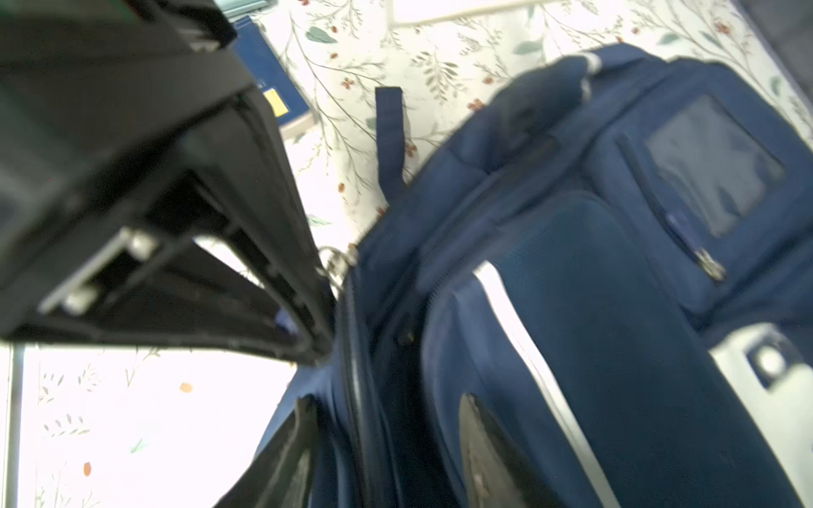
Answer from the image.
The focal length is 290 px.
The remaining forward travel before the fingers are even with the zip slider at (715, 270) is 0.091 m.
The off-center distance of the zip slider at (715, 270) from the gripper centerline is 0.207 m right.
